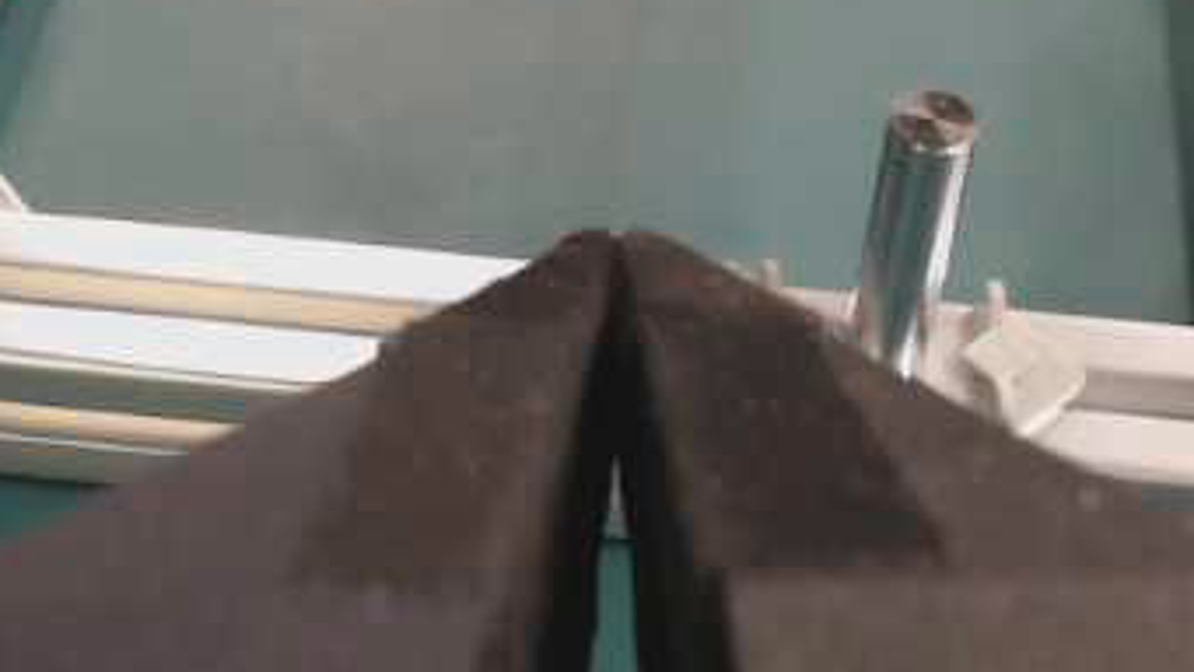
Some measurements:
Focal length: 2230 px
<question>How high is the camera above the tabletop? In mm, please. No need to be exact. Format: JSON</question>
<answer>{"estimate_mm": 285}</answer>
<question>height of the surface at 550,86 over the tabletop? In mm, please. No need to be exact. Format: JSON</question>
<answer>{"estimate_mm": 0}</answer>
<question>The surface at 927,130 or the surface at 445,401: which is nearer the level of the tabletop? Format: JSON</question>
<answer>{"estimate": "surface at 927,130"}</answer>
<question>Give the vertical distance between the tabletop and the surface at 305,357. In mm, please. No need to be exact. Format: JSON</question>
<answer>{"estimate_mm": 23}</answer>
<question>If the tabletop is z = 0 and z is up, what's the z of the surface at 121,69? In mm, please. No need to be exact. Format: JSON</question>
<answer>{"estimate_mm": 0}</answer>
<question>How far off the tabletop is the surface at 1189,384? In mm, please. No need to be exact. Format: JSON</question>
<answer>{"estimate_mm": 24}</answer>
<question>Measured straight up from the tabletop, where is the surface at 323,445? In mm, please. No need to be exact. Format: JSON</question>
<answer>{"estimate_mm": 215}</answer>
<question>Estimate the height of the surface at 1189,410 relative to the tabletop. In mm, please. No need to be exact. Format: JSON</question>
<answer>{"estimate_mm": 21}</answer>
